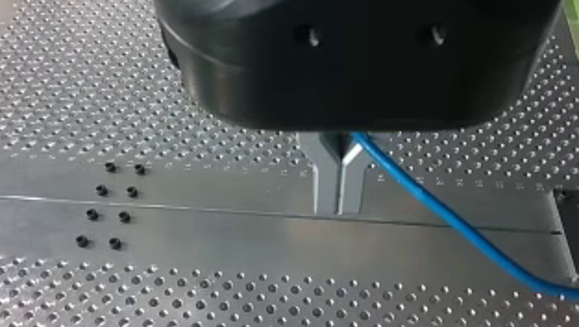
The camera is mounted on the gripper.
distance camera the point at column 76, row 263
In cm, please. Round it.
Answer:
50
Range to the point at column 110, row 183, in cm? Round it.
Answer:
57
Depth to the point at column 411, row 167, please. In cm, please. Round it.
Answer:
58
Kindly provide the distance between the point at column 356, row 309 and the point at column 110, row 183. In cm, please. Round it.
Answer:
27
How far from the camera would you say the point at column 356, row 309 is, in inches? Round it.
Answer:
19
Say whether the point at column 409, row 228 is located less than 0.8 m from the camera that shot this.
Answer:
Yes
